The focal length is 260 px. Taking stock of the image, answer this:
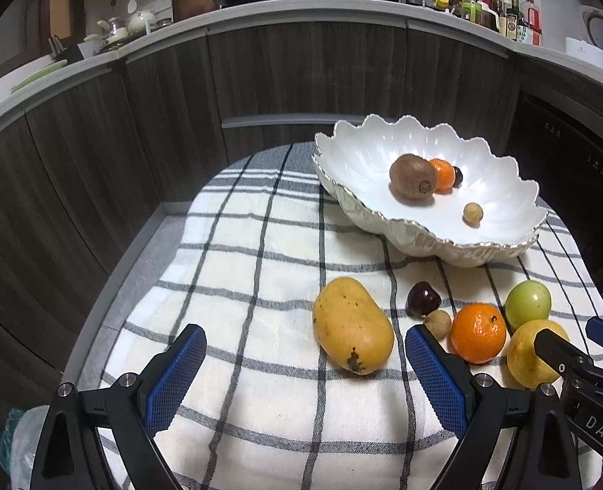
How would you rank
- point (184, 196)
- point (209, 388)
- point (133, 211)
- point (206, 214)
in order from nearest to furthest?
point (209, 388)
point (206, 214)
point (133, 211)
point (184, 196)

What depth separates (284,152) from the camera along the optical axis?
16.37 inches

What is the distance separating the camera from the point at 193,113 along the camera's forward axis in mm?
752

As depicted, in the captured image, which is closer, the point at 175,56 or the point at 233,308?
the point at 233,308

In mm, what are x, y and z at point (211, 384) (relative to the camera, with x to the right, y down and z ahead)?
(-64, 98, 155)

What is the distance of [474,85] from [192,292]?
0.904 meters

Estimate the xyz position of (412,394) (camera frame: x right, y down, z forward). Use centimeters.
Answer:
(7.6, 10.2, 14.3)

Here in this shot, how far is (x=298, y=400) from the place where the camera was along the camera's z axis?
14.8 centimetres

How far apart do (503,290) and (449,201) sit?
13.8 centimetres

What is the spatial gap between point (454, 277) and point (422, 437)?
15.2 centimetres

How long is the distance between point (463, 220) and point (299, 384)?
0.255m

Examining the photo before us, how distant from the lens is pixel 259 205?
1.003ft

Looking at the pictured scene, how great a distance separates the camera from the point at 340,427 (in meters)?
0.132

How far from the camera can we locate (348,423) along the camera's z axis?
0.440ft

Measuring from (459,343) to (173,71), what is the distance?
974 mm

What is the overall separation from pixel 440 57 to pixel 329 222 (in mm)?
700

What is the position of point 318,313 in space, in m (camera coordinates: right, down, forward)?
(0.012, 0.046, 0.169)

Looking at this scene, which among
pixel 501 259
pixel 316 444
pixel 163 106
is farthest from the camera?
pixel 163 106

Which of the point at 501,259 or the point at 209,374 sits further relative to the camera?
the point at 501,259

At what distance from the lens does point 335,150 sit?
0.306 metres

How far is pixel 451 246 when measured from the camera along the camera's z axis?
0.169m

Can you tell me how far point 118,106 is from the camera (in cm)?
65.7

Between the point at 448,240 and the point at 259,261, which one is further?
the point at 259,261
